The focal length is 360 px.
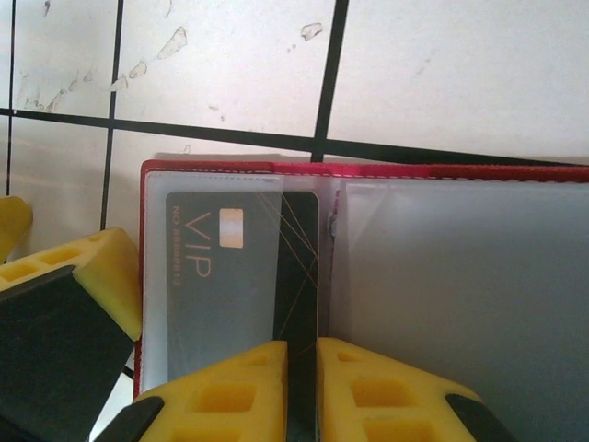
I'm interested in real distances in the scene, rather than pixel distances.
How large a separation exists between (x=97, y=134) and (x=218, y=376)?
0.129m

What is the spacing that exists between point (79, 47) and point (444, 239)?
173 millimetres

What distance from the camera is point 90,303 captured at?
0.356 ft

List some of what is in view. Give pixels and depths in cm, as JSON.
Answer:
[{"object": "red card holder", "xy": [368, 169], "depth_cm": 8.8}]

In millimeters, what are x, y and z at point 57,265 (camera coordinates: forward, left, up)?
(111, 73, -13)

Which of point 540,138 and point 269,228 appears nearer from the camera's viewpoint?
point 540,138

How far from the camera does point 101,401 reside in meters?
0.116

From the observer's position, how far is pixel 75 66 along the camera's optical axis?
163 millimetres

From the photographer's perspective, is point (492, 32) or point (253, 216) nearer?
point (492, 32)

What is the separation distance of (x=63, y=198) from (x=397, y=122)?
0.529ft

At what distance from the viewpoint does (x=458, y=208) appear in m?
0.079

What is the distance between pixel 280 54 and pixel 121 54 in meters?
0.079

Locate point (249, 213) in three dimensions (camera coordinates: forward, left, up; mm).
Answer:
(104, 13, 3)

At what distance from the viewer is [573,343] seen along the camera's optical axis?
7.0cm

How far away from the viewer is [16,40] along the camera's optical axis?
7.61 inches

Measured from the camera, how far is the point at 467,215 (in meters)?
0.078

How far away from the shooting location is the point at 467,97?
78 millimetres

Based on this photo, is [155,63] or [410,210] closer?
[410,210]
